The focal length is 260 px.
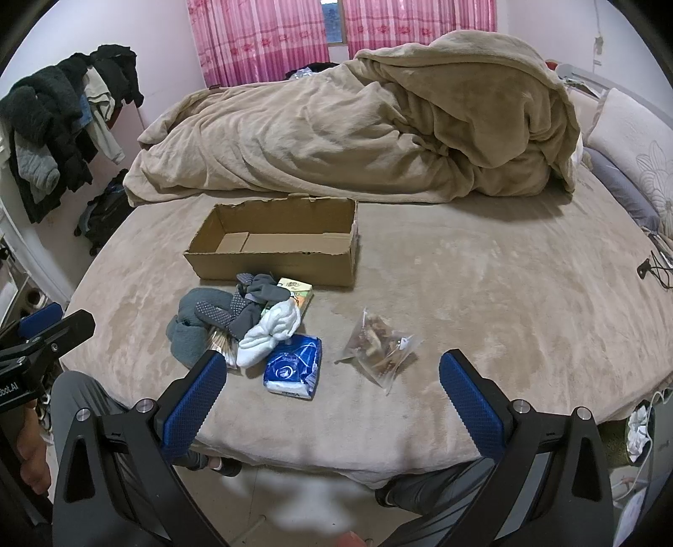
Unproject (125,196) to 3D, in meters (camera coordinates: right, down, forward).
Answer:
(-1.235, -0.476, 1.129)

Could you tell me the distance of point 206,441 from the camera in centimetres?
25.7

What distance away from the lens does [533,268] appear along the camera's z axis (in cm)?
35.1

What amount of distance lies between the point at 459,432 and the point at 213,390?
0.871 ft

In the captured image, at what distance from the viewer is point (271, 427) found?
0.256m

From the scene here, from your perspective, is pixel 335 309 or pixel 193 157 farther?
pixel 193 157

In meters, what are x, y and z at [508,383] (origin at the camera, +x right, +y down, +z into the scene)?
(0.218, 0.133, 0.247)

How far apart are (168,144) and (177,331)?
57.8cm

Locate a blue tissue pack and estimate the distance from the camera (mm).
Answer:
[295, 368], 276 mm

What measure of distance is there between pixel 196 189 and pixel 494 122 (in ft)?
2.299

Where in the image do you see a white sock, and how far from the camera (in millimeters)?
(269, 333), 269 millimeters

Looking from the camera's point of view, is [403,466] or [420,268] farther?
[420,268]

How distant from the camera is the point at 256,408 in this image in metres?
0.269

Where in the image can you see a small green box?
(301, 295)

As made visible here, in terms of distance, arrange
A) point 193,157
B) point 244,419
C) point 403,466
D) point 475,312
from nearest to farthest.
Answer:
1. point 403,466
2. point 244,419
3. point 475,312
4. point 193,157

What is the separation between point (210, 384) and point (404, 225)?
0.419 m

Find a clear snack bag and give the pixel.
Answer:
(381,347)

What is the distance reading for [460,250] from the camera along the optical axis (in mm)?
393

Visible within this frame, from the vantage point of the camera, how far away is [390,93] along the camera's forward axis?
0.412m

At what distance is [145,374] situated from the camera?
295 millimetres

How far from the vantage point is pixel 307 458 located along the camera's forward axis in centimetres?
23.7
